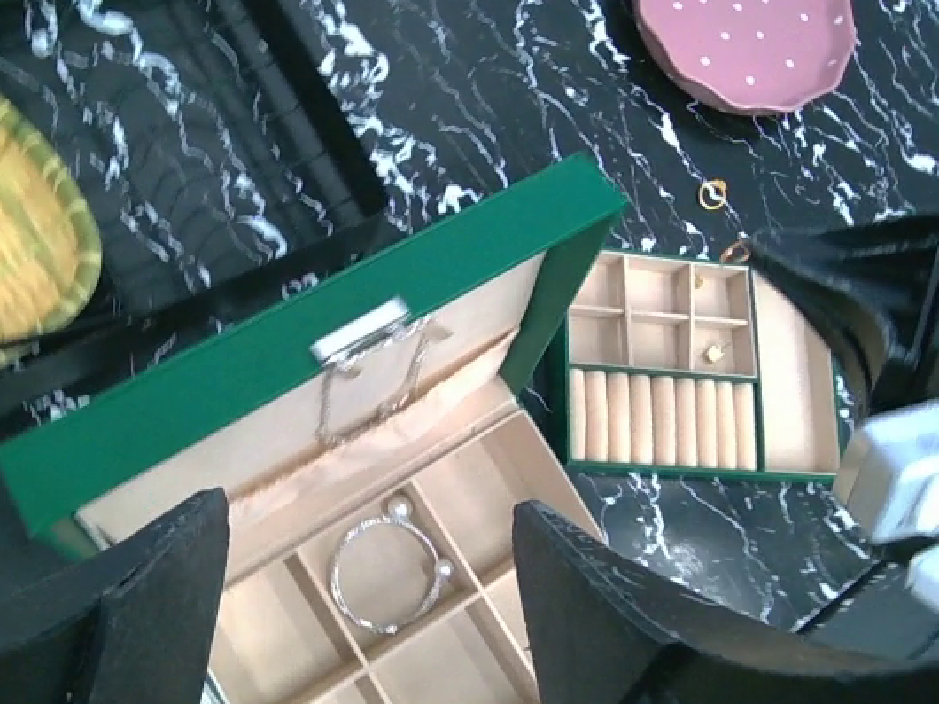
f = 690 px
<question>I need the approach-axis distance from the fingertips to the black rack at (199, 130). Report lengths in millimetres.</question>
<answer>about 365 mm</answer>
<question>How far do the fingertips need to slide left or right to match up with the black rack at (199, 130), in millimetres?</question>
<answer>123 mm to the left</answer>
